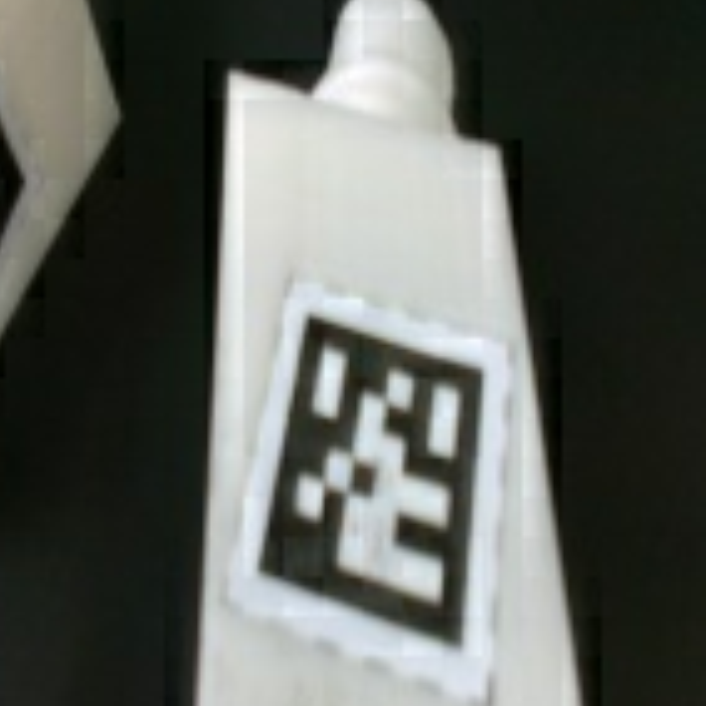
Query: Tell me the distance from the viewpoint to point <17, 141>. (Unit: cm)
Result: About 12.6cm.
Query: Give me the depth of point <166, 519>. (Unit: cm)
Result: 11.8cm, roughly.
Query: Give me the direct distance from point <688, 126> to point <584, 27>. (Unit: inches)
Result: Somewhere around 1.0in.
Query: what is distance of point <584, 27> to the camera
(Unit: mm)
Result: 171mm from the camera.
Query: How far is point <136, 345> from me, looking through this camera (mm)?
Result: 131mm.
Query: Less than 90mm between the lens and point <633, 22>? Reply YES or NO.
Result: NO
